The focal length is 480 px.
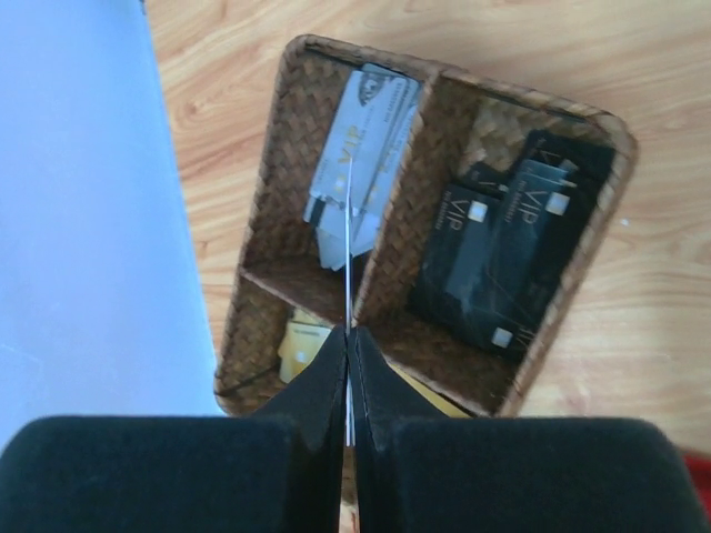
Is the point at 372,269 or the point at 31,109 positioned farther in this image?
the point at 31,109

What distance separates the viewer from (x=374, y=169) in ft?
1.019

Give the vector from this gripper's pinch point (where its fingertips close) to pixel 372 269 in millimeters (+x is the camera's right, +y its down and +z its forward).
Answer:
(10, -19, 117)

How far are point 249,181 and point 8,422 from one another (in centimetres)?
26.3

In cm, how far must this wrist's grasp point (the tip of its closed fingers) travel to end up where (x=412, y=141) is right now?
12.7

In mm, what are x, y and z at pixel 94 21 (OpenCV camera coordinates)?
(-245, -231, 449)

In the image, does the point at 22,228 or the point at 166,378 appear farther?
the point at 166,378

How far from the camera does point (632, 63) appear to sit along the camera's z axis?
0.252 m

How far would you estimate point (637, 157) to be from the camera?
0.801ft

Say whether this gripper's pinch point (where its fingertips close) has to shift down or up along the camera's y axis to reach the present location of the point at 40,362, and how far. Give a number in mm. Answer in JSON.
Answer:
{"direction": "down", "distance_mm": 57}

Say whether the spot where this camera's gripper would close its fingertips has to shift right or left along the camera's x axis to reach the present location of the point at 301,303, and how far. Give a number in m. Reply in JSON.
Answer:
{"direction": "left", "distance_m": 0.033}

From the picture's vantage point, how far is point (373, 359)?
4.37 inches

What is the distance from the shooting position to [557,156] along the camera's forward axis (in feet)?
0.893

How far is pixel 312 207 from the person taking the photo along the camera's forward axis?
0.349 metres

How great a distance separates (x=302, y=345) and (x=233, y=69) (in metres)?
0.237

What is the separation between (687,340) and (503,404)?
4.43 inches

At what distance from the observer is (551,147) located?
0.274 m

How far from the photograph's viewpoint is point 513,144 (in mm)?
289

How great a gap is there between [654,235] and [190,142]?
377 mm

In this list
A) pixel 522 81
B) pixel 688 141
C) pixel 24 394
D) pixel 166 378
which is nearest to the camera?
pixel 688 141

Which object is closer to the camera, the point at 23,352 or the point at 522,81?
the point at 522,81

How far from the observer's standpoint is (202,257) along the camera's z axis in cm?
45.6

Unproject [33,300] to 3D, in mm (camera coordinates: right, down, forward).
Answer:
(-260, 27, 383)

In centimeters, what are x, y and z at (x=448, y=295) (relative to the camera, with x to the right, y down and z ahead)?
(6.0, 1.9, 31.0)

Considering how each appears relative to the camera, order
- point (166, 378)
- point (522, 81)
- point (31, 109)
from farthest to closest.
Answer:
point (166, 378)
point (31, 109)
point (522, 81)

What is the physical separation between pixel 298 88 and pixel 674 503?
0.977ft

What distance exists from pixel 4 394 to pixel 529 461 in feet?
1.440
